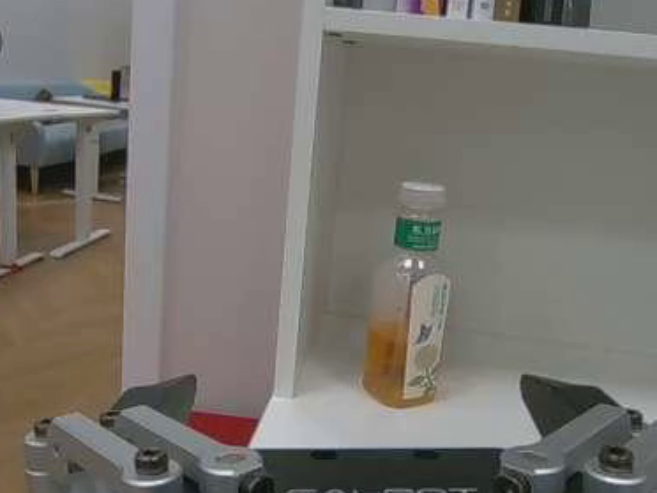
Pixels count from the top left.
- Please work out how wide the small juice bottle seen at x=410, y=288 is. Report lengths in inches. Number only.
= 2.7
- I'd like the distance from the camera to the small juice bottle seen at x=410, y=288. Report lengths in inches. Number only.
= 24.1
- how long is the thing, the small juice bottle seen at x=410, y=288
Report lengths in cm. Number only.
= 20.6
